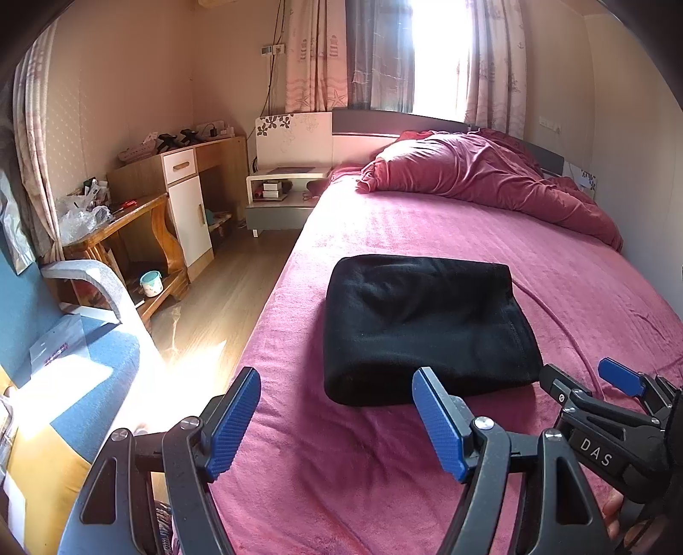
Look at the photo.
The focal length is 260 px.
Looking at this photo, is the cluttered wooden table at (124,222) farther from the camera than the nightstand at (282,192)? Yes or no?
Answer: No
